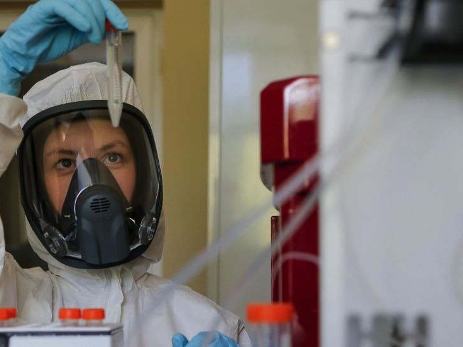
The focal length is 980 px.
The z-distance from the camera to the full-face respirator mask at (90, 183) is 127cm.
Comparing the orange screw cap at (269, 313) with the test tube at (114, 72), the object at greater depth is the test tube.
With the sample tube with orange cap at (270, 324) set to zero depth, the point at (32, 195) sits at 56cm.
The point at (297, 281) is at a depth of 86cm.
The front-to-back separation from the point at (303, 103) back to the protective suit hood at (73, 93) is 55cm.
The point at (427, 89) appears at a camera distance of 76cm.
